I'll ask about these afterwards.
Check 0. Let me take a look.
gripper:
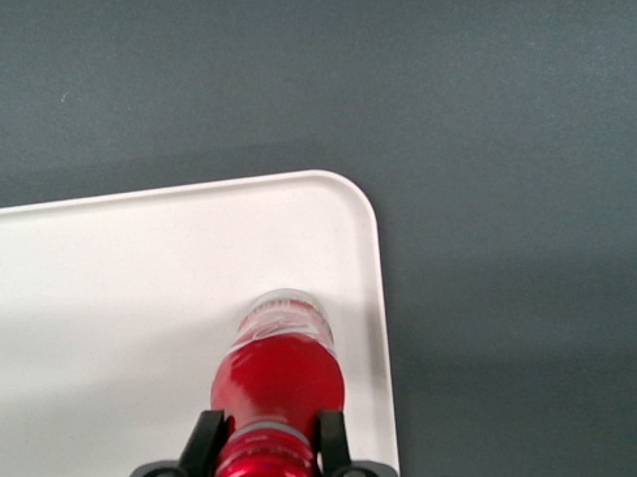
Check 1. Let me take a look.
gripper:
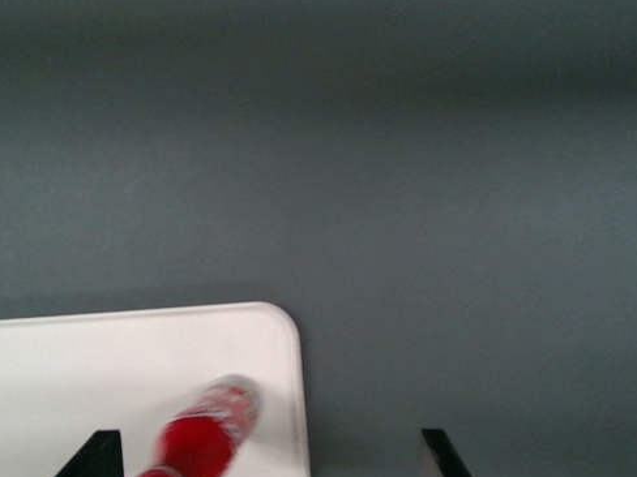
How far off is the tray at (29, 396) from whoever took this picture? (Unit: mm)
417 millimetres or so.
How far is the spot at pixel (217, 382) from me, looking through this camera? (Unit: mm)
Roughly 407 millimetres from the viewpoint.
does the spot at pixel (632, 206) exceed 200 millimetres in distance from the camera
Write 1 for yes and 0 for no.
1
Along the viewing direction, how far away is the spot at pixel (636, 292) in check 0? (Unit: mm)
Estimated at 282 millimetres.
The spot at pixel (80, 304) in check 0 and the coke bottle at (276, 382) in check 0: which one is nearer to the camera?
The nearer one is the coke bottle at (276, 382) in check 0.
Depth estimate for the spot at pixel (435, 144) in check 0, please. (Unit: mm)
It's roughly 273 millimetres from the lens.
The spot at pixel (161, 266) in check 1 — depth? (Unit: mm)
Looks like 431 millimetres.
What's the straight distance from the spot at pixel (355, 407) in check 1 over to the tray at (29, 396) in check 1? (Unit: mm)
Roughly 283 millimetres.
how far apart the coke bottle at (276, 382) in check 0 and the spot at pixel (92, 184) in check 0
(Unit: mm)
Straight line: 179 millimetres.
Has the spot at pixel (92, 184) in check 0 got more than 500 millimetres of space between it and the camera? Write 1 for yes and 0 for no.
0
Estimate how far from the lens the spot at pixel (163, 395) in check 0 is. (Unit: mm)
Roughly 281 millimetres.
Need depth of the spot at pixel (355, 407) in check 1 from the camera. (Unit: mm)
419 millimetres or so.
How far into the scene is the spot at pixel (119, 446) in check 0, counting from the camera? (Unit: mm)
It's about 285 millimetres away.
